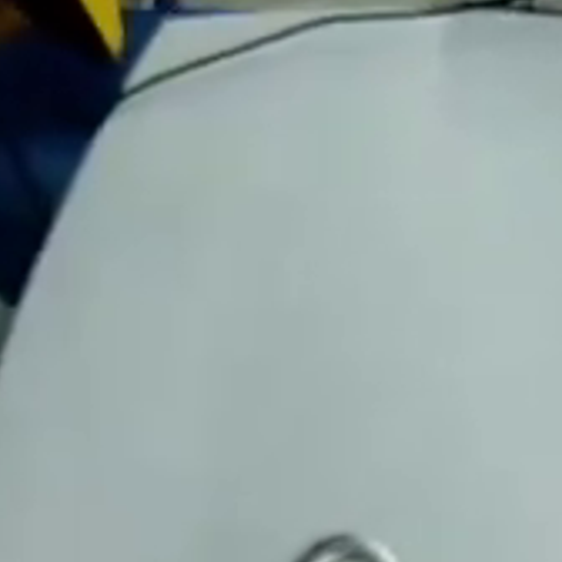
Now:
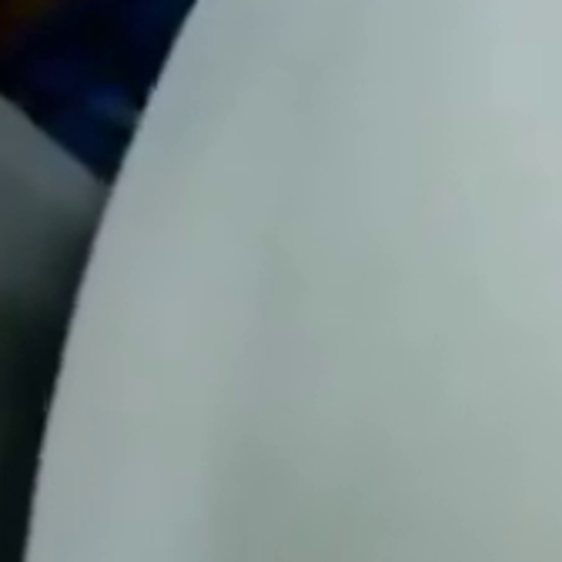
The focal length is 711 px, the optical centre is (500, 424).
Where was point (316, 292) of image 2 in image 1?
[151, 442]
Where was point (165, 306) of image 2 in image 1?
[49, 433]
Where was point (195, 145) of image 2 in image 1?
[85, 287]
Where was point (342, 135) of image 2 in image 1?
[192, 300]
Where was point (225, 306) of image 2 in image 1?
[90, 442]
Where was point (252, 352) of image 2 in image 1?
[104, 484]
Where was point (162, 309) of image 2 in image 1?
[46, 435]
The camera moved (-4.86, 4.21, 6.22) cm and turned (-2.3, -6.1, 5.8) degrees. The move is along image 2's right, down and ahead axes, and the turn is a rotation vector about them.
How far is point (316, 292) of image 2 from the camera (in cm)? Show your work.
In image 1: (151, 442)
Lens distortion: too large to triangulate
Depth ≈ 17.6 cm
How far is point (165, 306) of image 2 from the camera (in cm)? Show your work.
In image 1: (49, 433)
Lens distortion: too large to triangulate
Depth ≈ 17.7 cm
